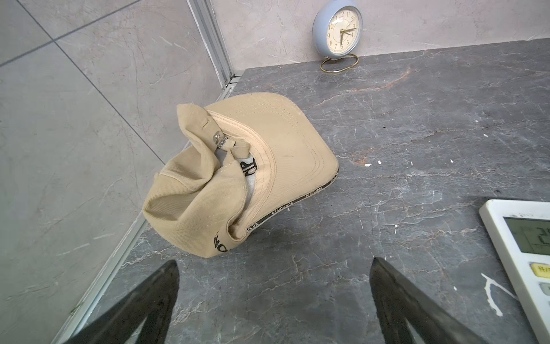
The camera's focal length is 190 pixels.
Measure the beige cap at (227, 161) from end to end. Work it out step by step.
Physical span: about 22.8 cm
Edges: (145, 216), (302, 112)
Span in pixels = sqrt((302 - 145)^2 + (216 - 112)^2) = 188 px
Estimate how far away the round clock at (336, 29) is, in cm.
34.9
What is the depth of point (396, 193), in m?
0.206
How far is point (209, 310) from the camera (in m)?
0.177
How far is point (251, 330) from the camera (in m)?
0.161
